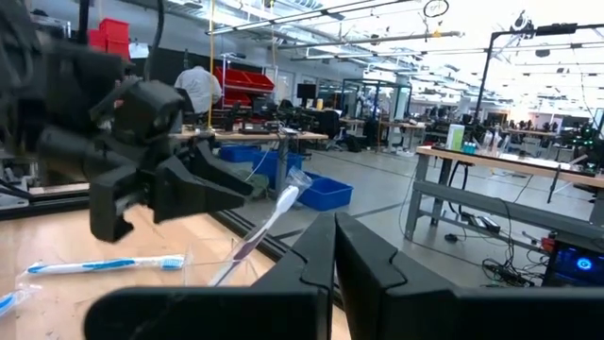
which is nearer, pixel (x=74, y=216) or pixel (x=182, y=178) The nearer one is pixel (x=182, y=178).
How far is pixel (x=276, y=166) from me, looking through this camera? Looks like 3.353 metres.
Estimate how far from the lens pixel (x=371, y=178) is. Estimated at 4.508 metres.
pixel (x=230, y=297) further from lens than pixel (x=150, y=140)
Write 1 for yes and 0 for no. 0
How far does the camera sit from pixel (x=6, y=266)? Somewhere near 0.400 metres.
Any idea how far pixel (x=276, y=166) is from pixel (x=74, y=216)? roughly 2.796 metres
